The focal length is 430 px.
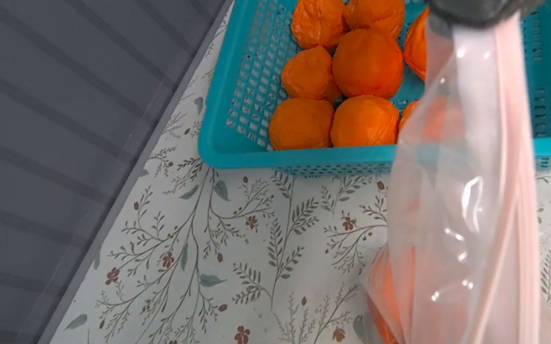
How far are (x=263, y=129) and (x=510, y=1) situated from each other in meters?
0.390

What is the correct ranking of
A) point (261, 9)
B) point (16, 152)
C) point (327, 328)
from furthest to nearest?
point (16, 152)
point (261, 9)
point (327, 328)

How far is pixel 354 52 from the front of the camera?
0.406 meters

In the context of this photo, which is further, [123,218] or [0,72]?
[123,218]

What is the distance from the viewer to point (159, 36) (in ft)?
2.081

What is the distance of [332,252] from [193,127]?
263mm

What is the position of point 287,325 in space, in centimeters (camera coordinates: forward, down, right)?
(41.5, 13.5, 1.5)

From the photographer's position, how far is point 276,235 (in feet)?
1.507

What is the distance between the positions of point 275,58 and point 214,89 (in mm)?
90

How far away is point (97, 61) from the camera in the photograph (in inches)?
22.84

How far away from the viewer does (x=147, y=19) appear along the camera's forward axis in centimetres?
61.4

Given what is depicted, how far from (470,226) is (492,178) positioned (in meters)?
0.011

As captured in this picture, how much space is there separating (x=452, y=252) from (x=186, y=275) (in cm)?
43.8

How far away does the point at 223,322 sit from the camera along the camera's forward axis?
453 mm

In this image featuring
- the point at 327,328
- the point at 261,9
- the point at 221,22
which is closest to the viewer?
the point at 327,328

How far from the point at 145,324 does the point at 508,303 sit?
0.472 metres

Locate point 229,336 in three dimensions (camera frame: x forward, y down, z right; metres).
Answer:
(0.444, 0.149, -0.039)

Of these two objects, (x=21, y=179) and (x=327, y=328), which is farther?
(x=21, y=179)

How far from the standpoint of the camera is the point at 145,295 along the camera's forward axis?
0.518 m

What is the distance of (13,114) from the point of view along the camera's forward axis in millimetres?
526

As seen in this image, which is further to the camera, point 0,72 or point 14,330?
point 14,330

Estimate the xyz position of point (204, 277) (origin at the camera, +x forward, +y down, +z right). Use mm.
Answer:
(486, 104, -68)

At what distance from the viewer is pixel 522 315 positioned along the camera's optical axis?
81 millimetres
